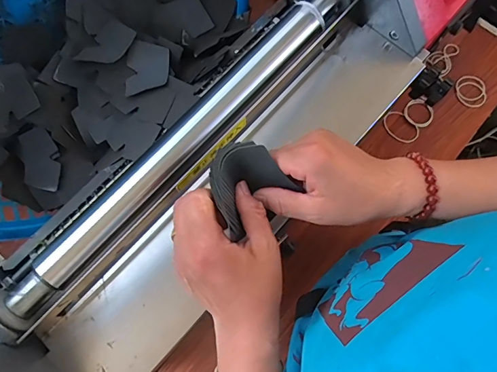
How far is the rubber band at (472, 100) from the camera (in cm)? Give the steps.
Edge pixels: (455, 92), (486, 92)
True span ≈ 5.3 cm
Span in pixels = 486 - 455 = 31 px
Focal length ≈ 390 px
Depth = focal length · true span / span in pixels = 390 · 5.3 / 31 = 66.7 cm
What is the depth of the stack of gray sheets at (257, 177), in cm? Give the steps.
Edge pixels: (228, 238), (302, 182)
True span ≈ 7.2 cm
Span in pixels = √((302 - 228)² + (238 - 182)²) = 93 px
Depth = focal length · true span / span in pixels = 390 · 7.2 / 93 = 30.2 cm
